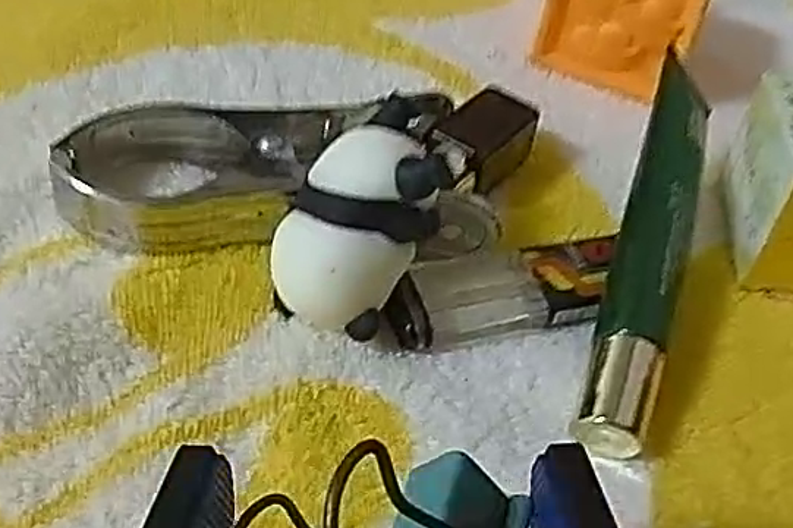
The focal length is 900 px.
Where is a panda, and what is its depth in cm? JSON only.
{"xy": [355, 225], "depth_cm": 19.8}
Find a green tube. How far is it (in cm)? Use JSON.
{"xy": [657, 225], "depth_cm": 22.0}
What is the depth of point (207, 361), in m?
0.201
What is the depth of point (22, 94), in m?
0.263
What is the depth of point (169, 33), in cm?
29.8
